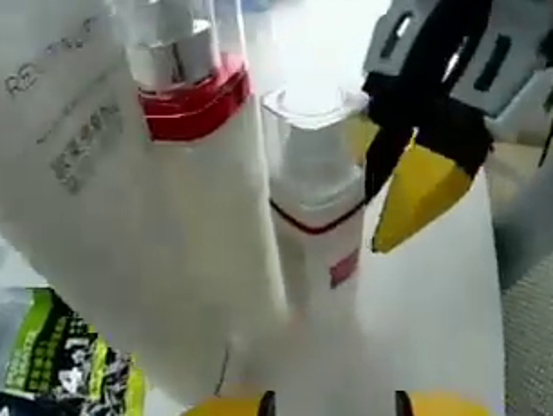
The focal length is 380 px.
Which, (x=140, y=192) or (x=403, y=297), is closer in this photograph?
(x=140, y=192)

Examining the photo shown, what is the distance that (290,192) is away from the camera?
118mm

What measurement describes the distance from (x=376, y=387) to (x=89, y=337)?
15.8 cm

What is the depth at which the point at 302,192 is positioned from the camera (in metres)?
0.116

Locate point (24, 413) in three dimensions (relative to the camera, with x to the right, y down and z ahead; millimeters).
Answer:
(-147, 110, 157)

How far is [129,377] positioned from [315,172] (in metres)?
0.146

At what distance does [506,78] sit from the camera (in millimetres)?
116

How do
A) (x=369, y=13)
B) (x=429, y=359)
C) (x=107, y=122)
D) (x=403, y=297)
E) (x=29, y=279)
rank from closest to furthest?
(x=107, y=122)
(x=429, y=359)
(x=403, y=297)
(x=29, y=279)
(x=369, y=13)

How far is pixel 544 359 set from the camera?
0.162 meters

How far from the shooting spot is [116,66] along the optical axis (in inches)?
3.05

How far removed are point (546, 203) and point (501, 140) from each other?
4.36 inches

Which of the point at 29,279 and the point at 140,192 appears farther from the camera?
the point at 29,279

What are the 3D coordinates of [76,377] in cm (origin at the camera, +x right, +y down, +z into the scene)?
(-11.2, 8.9, 17.4)

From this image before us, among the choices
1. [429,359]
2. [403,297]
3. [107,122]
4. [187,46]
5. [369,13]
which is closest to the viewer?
[107,122]

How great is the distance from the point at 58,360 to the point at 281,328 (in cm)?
13.1

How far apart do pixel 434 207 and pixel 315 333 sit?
0.092m

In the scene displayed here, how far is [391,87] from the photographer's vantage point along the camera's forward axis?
0.508 feet

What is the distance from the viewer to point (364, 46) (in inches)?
18.24

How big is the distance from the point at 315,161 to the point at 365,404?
4.59 inches

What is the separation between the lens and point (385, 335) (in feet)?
0.592

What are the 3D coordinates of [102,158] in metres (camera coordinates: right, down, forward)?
(-0.036, -0.010, 0.073)

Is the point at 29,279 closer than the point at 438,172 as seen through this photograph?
No

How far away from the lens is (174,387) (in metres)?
0.124
